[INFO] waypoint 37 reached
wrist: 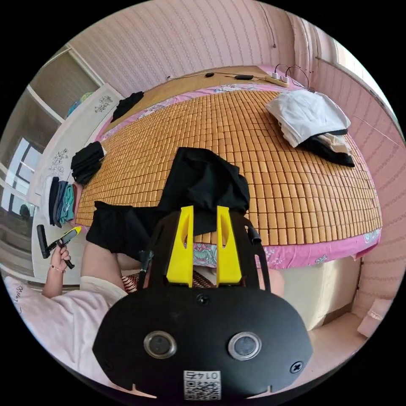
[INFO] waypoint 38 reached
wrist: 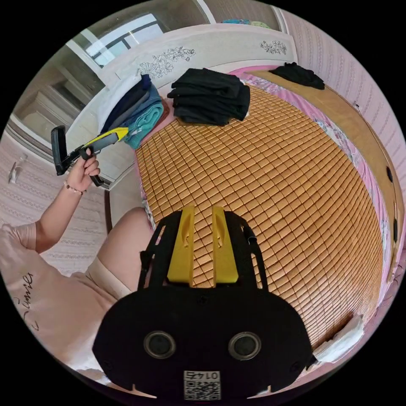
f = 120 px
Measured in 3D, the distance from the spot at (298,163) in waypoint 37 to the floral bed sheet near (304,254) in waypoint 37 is 28.1 centimeters.
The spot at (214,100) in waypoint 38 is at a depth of 42.2 centimeters.
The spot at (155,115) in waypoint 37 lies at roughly 66.7 centimeters from the camera.
